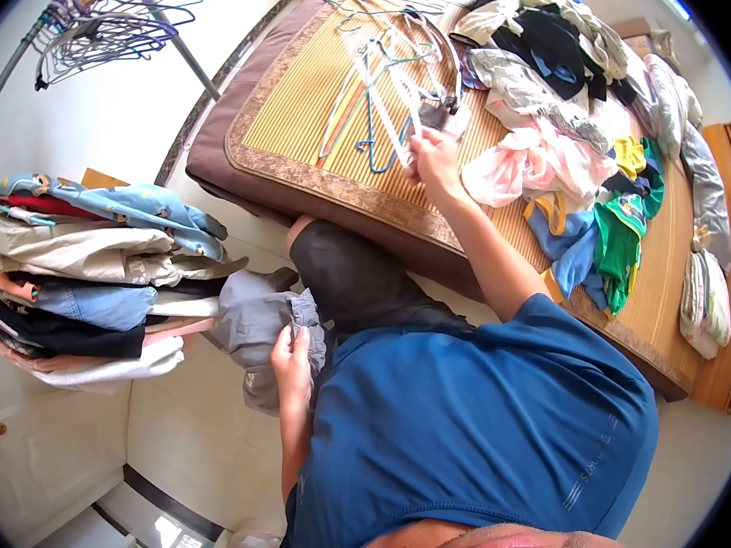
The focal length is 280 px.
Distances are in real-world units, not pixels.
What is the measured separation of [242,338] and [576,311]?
707 mm

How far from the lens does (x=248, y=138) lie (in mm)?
484

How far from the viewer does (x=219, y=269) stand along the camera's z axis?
2.213 feet

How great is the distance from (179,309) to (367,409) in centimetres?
50.1

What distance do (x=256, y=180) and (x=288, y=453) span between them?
0.496 metres

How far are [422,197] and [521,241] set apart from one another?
0.216 metres

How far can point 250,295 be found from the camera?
54.3 cm

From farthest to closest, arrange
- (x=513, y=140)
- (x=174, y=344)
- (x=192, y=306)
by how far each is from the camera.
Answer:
(x=192, y=306) > (x=174, y=344) > (x=513, y=140)

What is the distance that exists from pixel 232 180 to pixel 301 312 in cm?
29.8

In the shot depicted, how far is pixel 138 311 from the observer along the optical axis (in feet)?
1.141

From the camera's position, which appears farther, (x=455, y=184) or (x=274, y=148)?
(x=274, y=148)

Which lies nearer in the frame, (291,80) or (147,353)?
(147,353)

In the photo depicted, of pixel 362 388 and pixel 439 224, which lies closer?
pixel 362 388

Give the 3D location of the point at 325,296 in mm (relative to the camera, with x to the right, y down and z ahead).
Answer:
(-79, 44, 545)

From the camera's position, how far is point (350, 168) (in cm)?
48.7

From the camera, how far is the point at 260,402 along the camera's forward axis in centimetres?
49.5

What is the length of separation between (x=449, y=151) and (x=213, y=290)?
2.151 ft

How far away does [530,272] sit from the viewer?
369 millimetres

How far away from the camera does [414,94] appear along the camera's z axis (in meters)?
0.448

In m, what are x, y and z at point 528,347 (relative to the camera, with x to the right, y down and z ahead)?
(0.171, 0.076, 0.251)

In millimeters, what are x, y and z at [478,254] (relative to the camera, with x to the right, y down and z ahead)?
(168, -30, 394)

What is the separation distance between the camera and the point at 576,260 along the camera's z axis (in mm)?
426

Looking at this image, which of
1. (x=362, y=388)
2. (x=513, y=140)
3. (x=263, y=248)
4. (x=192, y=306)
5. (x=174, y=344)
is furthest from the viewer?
(x=263, y=248)
